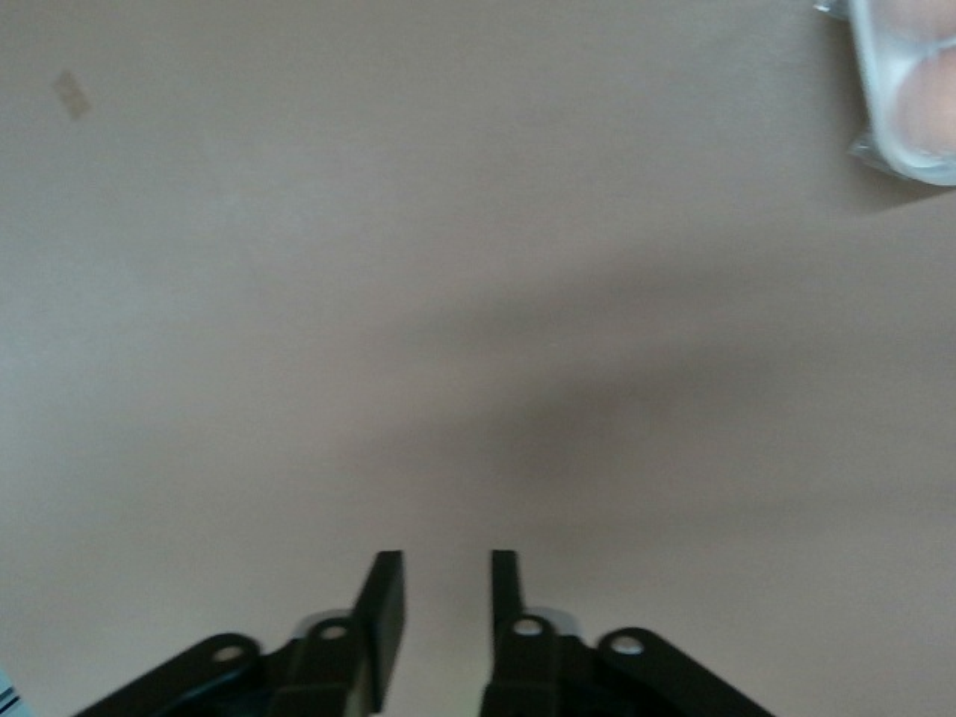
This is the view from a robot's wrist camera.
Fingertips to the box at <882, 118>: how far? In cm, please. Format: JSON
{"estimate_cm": 25.3}

